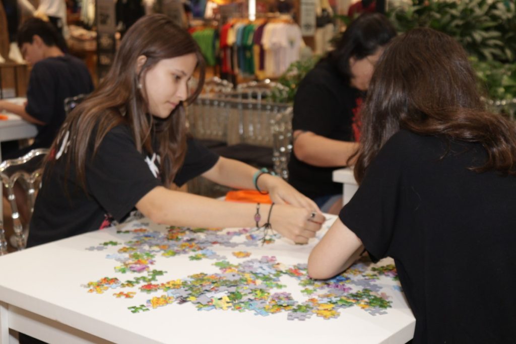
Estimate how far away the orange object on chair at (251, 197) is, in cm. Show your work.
Edge pixels: (225, 195), (270, 198)
True size ≈ 18.4 cm
Size in pixels = sqrt((270 - 225)^2 + (198 - 195)^2) = 45 px
Focal length ≈ 650 px
Distance from the camera = focal length * true size / size in pixels = 650 * 18.4 / 45 = 265.8 cm
